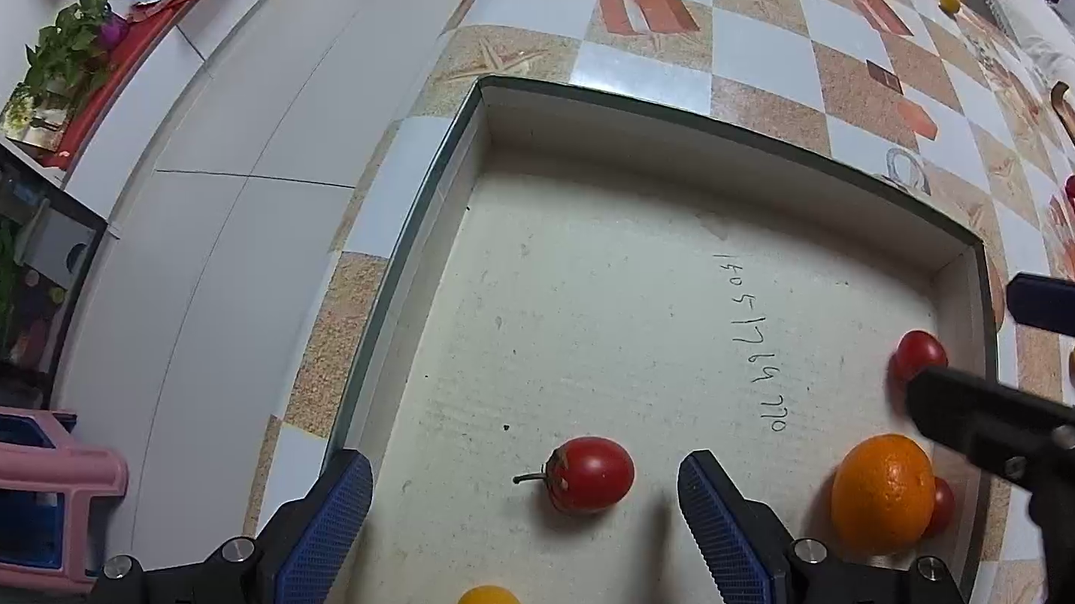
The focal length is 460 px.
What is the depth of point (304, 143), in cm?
91.1
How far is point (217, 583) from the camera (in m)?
0.059
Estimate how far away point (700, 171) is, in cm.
15.1
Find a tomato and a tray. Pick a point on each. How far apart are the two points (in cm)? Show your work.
Tomato: pixel (590, 473), depth ≈ 11.5 cm
Tray: pixel (620, 318), depth ≈ 14.6 cm
Difference in the image plane ≈ 4.3 cm
Depth difference = 14.6 − 11.5 = 3.1 cm
Total distance = √(difference in the image plane² + depth difference²) = √(4.3² + 3.1²) = 5.3 cm
